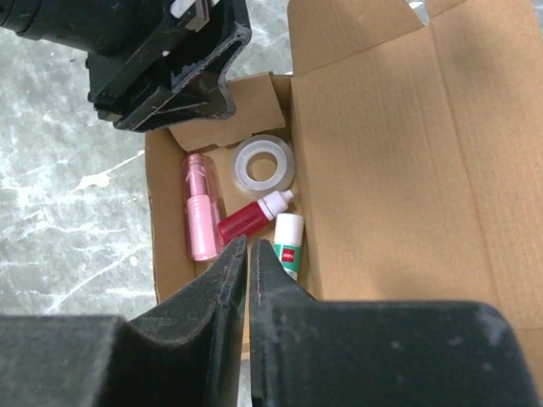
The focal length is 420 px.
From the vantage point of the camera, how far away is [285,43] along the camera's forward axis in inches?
13.69

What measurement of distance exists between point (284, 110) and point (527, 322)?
0.690ft

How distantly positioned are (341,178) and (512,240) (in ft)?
0.316

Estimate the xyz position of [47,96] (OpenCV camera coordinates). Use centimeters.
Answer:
(-21.7, -10.4, 39.5)

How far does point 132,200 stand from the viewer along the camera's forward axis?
1.139 feet

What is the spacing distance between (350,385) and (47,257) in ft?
1.250

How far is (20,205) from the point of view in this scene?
14.69 inches

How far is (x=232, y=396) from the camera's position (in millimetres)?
99

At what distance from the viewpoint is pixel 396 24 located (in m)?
0.251

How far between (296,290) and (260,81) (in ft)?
0.718

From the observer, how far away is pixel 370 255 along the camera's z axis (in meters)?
0.236

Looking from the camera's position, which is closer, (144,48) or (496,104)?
(144,48)

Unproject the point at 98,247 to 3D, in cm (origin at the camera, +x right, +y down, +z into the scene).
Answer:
(-14.5, 3.7, 34.5)

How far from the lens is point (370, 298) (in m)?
0.231

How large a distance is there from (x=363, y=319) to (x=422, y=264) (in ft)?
0.659

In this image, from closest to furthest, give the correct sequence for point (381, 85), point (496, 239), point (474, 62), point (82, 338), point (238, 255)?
1. point (82, 338)
2. point (238, 255)
3. point (496, 239)
4. point (474, 62)
5. point (381, 85)

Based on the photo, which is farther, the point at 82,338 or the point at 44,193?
the point at 44,193

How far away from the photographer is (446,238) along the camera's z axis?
8.47 inches

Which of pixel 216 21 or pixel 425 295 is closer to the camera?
pixel 216 21

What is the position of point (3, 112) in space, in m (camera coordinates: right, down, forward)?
(-0.266, -0.090, 0.404)

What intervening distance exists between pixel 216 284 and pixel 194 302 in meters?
0.012

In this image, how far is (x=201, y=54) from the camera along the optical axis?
7.32 inches

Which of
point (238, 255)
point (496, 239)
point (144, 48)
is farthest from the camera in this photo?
point (496, 239)
